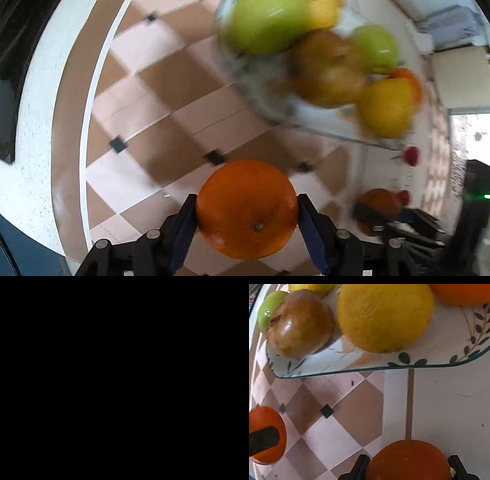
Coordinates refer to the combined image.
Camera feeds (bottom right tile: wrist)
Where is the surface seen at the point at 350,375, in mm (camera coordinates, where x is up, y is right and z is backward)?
(7, -18, -163)

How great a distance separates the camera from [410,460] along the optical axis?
0.08 m

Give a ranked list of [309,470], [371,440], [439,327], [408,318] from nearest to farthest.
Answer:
[408,318]
[439,327]
[371,440]
[309,470]

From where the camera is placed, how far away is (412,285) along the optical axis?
0.272 ft

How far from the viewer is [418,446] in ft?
0.30

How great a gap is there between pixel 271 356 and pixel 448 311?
20.0 centimetres

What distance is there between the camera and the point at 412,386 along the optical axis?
0.13 m

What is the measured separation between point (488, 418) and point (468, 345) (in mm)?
55

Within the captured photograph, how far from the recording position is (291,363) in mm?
188

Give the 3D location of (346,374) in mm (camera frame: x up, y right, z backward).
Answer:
(8, -22, -166)

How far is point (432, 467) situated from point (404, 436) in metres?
0.05

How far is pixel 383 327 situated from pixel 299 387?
0.14 m

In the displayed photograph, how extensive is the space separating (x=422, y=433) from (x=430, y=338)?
7.3cm

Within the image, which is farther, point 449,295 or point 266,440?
point 266,440

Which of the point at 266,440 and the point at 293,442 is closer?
the point at 266,440

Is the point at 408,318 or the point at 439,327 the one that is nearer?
the point at 408,318

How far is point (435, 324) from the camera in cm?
12.4

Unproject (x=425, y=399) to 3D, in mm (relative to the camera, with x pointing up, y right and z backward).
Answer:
(-13, 42, -127)

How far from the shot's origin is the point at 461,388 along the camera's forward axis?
0.379 feet

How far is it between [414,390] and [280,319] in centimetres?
13.2

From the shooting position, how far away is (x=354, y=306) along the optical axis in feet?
0.29

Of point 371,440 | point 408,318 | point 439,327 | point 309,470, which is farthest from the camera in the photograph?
point 309,470

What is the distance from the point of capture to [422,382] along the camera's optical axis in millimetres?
130
